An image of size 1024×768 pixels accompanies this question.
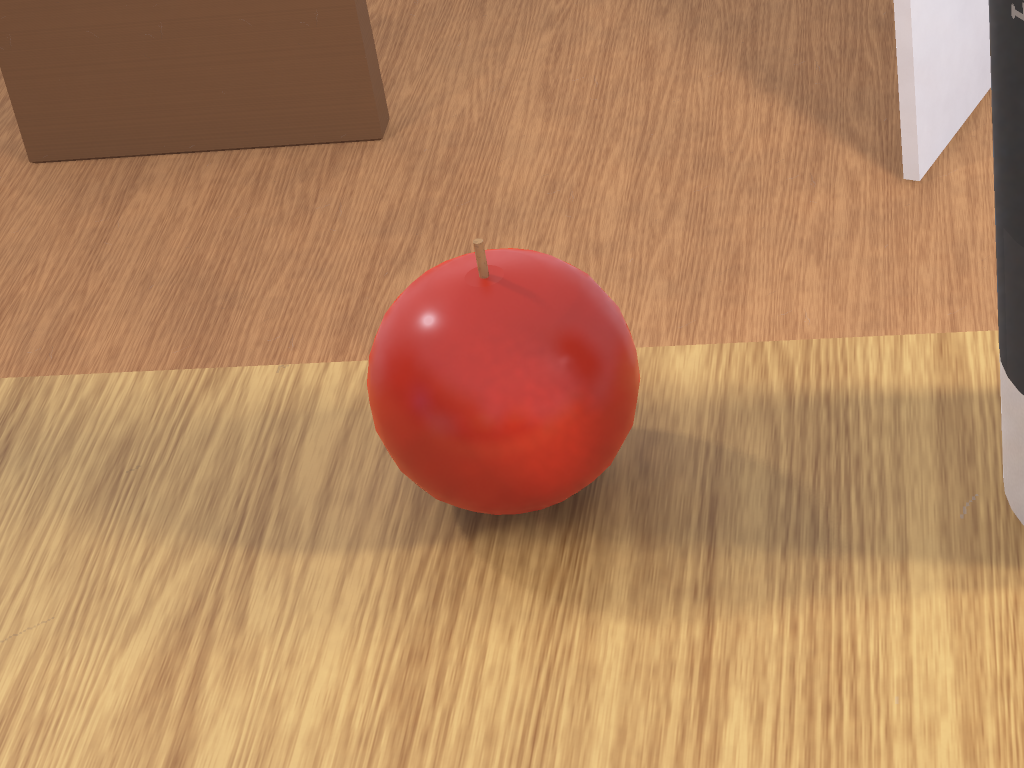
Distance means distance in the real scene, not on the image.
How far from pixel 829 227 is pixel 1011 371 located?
130.5cm

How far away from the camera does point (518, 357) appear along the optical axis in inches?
21.34

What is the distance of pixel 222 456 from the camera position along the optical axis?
622 mm

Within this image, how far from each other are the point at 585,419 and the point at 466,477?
32mm

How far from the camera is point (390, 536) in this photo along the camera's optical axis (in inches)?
22.92

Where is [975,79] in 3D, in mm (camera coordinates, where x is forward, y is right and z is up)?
(1923, 395, 259)

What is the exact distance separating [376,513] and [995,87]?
0.198 metres

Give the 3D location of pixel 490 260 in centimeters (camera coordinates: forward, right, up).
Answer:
(56.4, -0.5, 3.1)

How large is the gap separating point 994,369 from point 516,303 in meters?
0.140

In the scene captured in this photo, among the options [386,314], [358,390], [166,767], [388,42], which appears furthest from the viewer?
[388,42]

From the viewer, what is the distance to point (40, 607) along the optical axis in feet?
1.901

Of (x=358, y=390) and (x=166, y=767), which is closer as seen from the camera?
(x=166, y=767)

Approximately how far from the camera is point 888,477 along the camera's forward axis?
22.51 inches

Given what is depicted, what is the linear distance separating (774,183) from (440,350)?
1.373 metres

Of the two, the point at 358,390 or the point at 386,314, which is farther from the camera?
the point at 358,390

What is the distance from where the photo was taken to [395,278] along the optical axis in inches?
72.98

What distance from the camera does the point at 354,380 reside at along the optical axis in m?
0.643

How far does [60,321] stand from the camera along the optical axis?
1.876 m

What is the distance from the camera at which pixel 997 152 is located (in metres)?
0.502

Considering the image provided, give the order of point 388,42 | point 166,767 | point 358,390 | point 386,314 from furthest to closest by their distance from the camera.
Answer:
point 388,42, point 358,390, point 386,314, point 166,767

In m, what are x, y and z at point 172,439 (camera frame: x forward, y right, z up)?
(0.633, -0.095, -0.016)

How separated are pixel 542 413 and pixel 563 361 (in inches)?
0.53
